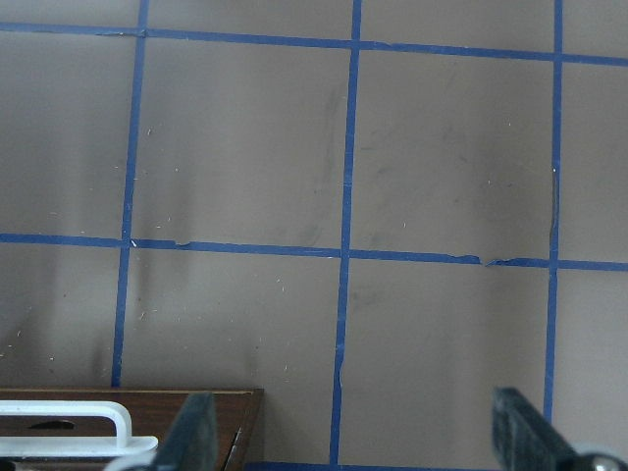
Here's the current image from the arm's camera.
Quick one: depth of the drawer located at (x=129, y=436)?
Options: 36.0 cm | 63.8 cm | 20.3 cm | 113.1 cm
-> 36.0 cm
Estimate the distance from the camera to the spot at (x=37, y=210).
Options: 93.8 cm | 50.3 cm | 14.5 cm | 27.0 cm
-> 50.3 cm
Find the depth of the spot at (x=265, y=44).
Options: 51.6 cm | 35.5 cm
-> 51.6 cm
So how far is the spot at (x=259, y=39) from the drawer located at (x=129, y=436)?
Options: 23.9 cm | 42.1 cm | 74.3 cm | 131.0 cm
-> 42.1 cm
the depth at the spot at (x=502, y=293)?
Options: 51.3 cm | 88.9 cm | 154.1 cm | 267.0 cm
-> 51.3 cm
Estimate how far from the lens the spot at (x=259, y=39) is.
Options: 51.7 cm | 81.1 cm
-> 51.7 cm
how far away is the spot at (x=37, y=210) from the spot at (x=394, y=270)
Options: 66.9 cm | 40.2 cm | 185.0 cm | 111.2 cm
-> 40.2 cm
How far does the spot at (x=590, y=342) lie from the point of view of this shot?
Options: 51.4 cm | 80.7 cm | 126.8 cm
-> 51.4 cm
